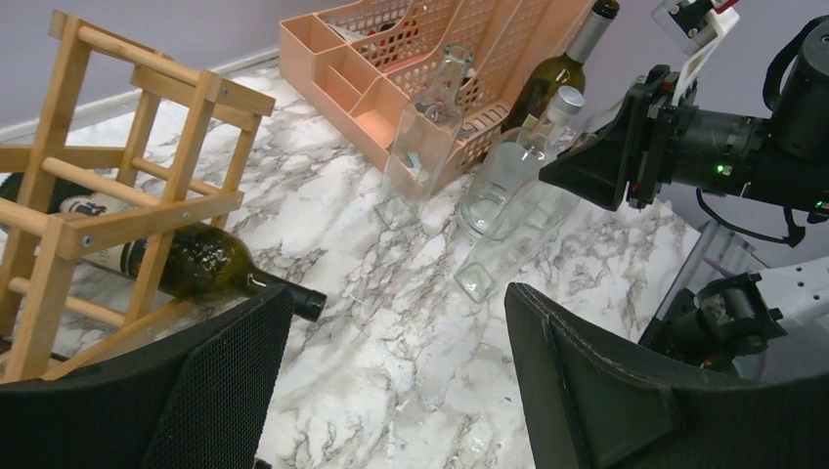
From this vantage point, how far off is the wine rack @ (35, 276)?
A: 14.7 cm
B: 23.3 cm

B

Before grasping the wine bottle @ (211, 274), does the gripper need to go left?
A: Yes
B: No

A

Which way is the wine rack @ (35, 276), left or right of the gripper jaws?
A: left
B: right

A

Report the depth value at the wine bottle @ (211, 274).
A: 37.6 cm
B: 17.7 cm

A

